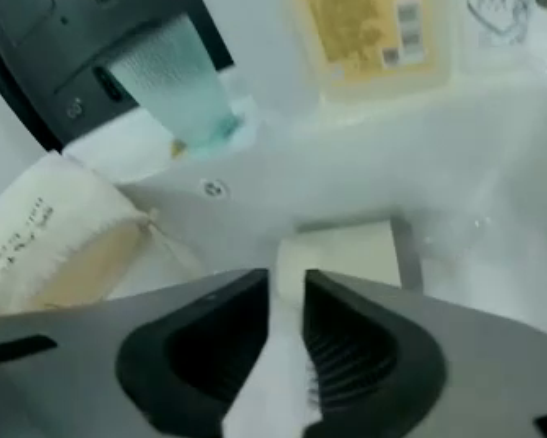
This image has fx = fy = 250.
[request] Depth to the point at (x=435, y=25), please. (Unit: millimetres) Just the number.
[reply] 91
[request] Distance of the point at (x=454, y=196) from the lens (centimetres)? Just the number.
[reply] 18.1
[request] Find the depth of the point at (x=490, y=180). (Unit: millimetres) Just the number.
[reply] 160
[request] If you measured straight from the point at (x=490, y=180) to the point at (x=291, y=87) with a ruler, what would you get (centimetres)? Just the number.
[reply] 17.9
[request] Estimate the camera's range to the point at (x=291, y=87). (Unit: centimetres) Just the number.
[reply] 15.3
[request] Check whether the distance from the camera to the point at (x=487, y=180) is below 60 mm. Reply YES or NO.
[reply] NO
